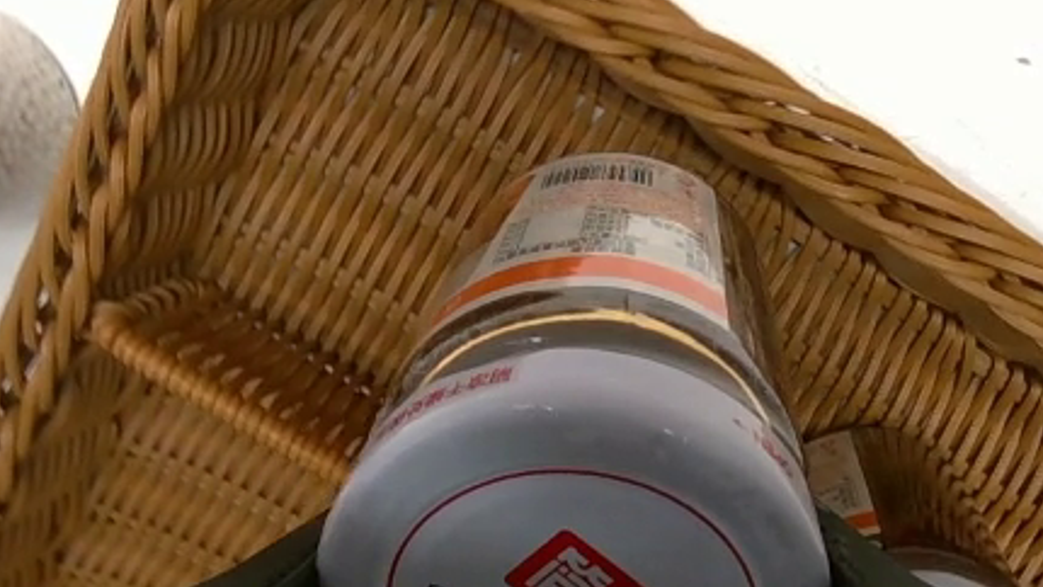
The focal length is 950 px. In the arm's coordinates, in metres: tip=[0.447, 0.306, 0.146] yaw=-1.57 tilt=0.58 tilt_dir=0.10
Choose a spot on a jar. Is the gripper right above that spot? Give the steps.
Jar: at (573, 571)
Spot straight below the gripper: (586, 508)
Offset right in the picture ≈ 0.002 m
Offset up in the picture ≈ 0.009 m, ignoring height (the point only appears below the landing spot because of the viewpoint)
Picture right, in the arm's axes = (cos(yaw), sin(yaw)) = (cos(-1.57), sin(-1.57)) = (0.001, -1.000)
Picture up, in the arm's axes = (-sin(yaw), cos(yaw)) = (1.000, 0.001)
Move = offset right × picture right + offset up × picture up = 0.002 × (0.001, -1.000) + 0.009 × (1.000, 0.001) = (0.009, -0.002) m
New position = tip + move = (0.447, 0.306) + (0.009, -0.002) = (0.456, 0.304) m
Length of the move = √(0.009² + (-0.002)²) = 0.009 m
Lined up (within 0.02 m)? 0.009 < 0.02, so yes
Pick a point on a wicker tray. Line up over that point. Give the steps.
Wicker tray: at (348, 47)
Spot straight below the gripper: (586, 508)
Offset right in the picture ≈ -0.074 m
Offset up in the picture ≈ 0.073 m
Picture right, in the arm's axes = (cos(yaw), sin(yaw)) = (cos(-1.57), sin(-1.57)) = (0.001, -1.000)
Picture up, in the arm's axes = (-sin(yaw), cos(yaw)) = (1.000, 0.001)
Move = offset right × picture right + offset up × picture up = -0.074 × (0.001, -1.000) + 0.073 × (1.000, 0.001) = (0.073, 0.074) m
New position = tip + move = (0.447, 0.306) + (0.073, 0.074) = (0.520, 0.380) m
Length of the move = √(0.073² + 0.074²) = 0.104 m
Lined up before the move (within 0.02 m)? 0.104 ≥ 0.02, so no
